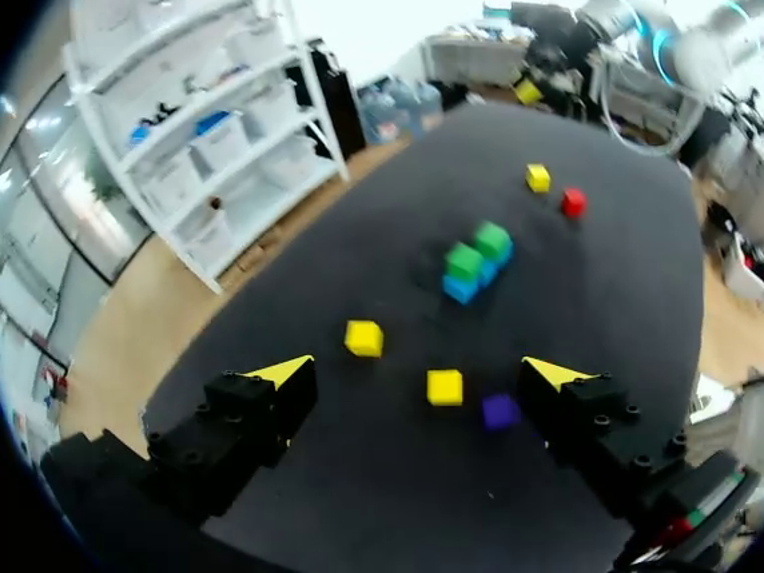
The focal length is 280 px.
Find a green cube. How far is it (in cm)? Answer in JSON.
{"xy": [464, 259], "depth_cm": 31.6}
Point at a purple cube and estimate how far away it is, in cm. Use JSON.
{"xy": [502, 413], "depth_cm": 23.2}
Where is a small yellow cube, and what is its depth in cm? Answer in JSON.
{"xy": [538, 175], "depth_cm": 44.3}
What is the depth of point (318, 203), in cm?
174.6
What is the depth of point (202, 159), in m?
1.076
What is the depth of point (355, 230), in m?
0.456
